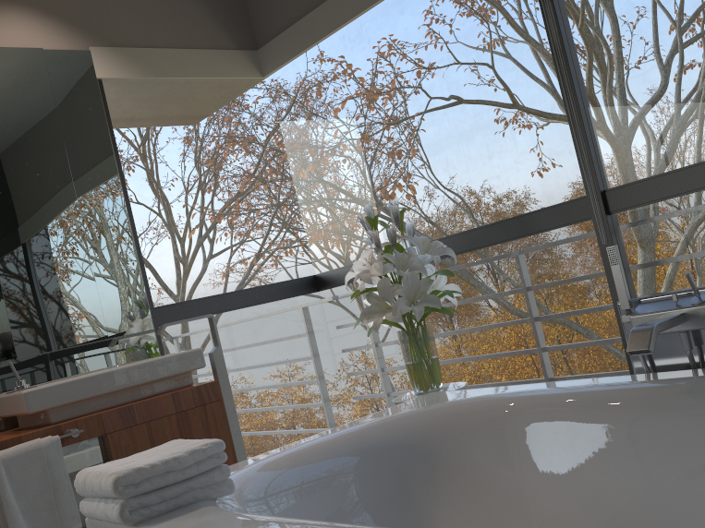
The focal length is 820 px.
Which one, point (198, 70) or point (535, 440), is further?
point (198, 70)

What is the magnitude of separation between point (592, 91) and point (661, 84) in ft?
9.07

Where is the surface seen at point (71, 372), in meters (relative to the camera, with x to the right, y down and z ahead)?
(-1.20, 0.46, 3.51)

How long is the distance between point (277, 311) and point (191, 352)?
616 cm

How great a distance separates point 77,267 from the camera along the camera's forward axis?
3592 millimetres

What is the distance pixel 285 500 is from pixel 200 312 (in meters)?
1.81

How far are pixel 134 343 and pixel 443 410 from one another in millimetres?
1673

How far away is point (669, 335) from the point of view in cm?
230

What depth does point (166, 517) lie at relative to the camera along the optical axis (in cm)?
193

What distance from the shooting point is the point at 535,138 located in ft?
16.7

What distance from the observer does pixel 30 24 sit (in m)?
3.69

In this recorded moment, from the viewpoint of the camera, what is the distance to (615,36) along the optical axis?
15.5 meters

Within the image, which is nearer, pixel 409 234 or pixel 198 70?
pixel 409 234

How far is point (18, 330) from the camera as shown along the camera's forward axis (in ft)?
11.1

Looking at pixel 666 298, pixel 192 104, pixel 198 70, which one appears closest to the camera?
pixel 666 298

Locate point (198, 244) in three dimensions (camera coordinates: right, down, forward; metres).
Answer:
(-4.61, -0.59, 24.61)

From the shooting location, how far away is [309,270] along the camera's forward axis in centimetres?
716

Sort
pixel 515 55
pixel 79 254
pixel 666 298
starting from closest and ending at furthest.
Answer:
1. pixel 666 298
2. pixel 79 254
3. pixel 515 55

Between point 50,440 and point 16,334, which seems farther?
point 16,334

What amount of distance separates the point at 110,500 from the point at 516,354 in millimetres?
5564

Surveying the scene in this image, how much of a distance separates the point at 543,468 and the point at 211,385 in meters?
1.54

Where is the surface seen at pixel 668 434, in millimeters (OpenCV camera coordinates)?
(803, 433, 2065)

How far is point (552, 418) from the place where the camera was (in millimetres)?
2360
